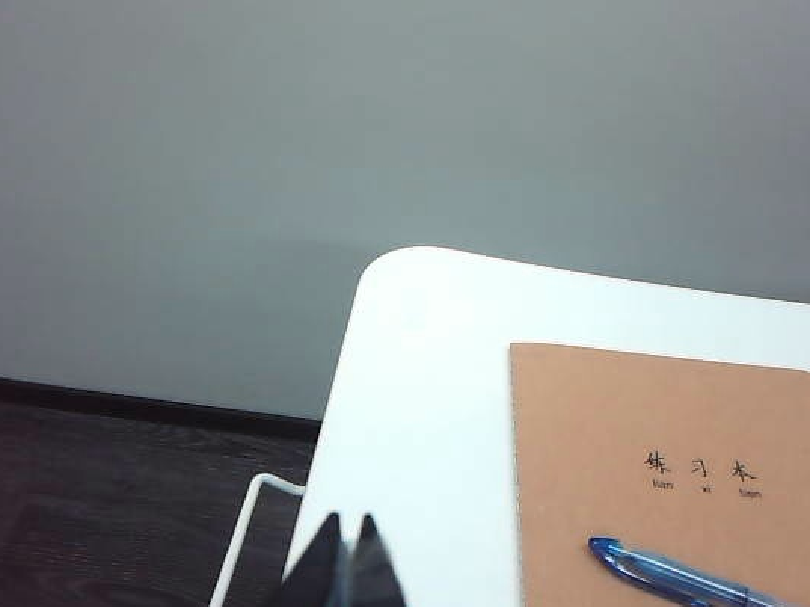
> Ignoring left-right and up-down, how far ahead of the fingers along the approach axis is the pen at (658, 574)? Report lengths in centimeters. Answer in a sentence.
The axial distance from the jaws to the pen at (658, 574) is 13.1 centimeters.
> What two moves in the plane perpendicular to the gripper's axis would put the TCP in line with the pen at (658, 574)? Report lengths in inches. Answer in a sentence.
The sideways and vertical offset from the gripper's axis to the pen at (658, 574) is 4.4 inches to the right and 7.1 inches down.
